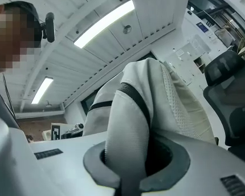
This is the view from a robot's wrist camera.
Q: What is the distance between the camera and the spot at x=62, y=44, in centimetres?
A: Roughly 147.8 cm.
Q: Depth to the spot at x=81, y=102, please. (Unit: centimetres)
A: Roughly 385.1 cm.
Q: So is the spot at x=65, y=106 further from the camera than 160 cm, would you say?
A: Yes.
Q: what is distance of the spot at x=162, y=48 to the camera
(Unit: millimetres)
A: Roughly 2328 mm.
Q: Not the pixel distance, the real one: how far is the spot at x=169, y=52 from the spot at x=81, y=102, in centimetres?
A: Roughly 404.1 cm.
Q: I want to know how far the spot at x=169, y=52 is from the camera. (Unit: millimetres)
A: Roughly 2237 mm.
